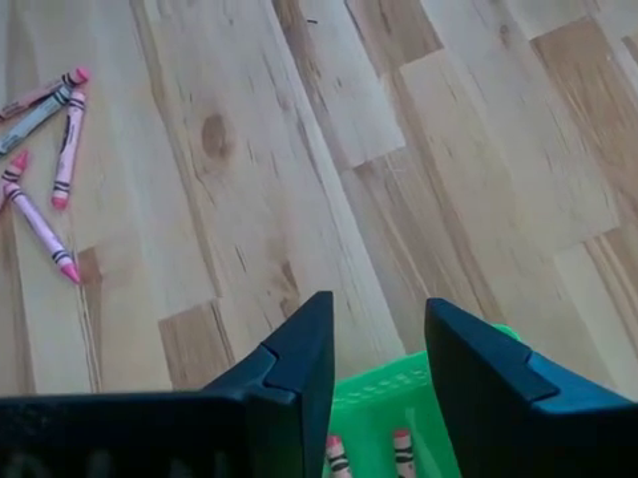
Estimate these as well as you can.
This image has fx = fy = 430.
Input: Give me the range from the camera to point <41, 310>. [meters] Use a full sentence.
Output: Seen from the camera, point <41, 310> lies at a depth of 0.288m.
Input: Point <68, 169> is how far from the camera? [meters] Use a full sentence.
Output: In this image, the depth of point <68, 169> is roughly 0.303m.
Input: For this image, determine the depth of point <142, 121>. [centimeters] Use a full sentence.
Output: The range from the camera to point <142, 121> is 30.0cm.
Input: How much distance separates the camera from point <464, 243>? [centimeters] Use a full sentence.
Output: Looking through the camera, point <464, 243> is about 22.7cm away.
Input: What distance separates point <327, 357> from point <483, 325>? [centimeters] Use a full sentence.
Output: The vector from point <327, 357> to point <483, 325> has a length of 3.2cm.
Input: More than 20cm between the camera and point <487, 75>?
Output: Yes
